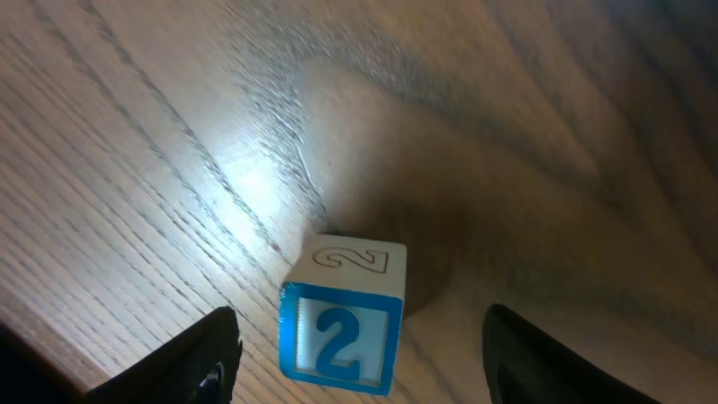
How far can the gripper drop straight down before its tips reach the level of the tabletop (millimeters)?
23 mm
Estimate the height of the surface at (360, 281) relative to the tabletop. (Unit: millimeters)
26 mm
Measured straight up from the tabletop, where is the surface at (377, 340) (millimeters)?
31 mm
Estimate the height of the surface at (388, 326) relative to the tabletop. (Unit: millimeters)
31 mm
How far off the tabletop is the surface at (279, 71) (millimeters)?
0 mm
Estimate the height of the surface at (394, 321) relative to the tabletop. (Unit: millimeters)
31 mm
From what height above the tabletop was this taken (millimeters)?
103 mm
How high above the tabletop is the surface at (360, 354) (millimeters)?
30 mm
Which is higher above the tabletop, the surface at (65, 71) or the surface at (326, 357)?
the surface at (326, 357)
